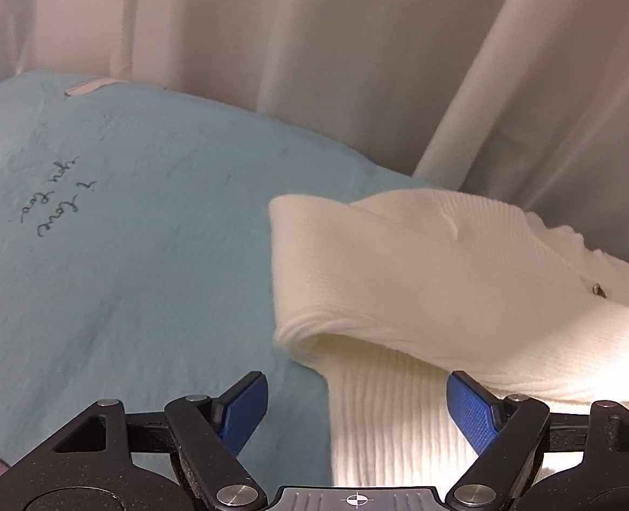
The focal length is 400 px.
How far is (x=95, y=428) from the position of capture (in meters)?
0.08

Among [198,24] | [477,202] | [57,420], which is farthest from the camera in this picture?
[198,24]

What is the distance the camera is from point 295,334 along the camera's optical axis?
168 mm

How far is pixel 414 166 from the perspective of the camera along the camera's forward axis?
0.41 m

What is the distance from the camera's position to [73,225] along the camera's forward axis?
0.714 ft

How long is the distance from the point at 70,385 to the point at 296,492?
137mm

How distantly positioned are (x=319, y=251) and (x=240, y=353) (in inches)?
2.44

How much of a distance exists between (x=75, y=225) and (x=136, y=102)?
0.19 metres

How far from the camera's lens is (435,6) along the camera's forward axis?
30.7 centimetres

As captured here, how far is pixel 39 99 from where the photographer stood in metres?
0.34

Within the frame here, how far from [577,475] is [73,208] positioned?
279 mm

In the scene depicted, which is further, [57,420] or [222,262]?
[222,262]

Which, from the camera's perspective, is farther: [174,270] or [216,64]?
[216,64]

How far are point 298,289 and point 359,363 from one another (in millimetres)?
44

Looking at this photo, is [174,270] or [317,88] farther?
[317,88]

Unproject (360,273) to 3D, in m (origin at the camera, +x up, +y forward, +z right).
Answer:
(-0.009, 0.199, 0.023)

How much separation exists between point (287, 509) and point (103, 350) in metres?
0.14

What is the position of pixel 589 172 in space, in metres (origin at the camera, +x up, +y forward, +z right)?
(0.098, 0.366, 0.301)

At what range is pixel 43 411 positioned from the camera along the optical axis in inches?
5.31

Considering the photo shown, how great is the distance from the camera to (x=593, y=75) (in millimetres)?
302

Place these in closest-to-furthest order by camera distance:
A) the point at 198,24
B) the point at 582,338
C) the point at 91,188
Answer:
the point at 582,338 < the point at 91,188 < the point at 198,24

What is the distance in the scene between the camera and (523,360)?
0.19 m

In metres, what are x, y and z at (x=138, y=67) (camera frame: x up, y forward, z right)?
(0.213, 0.393, -0.202)
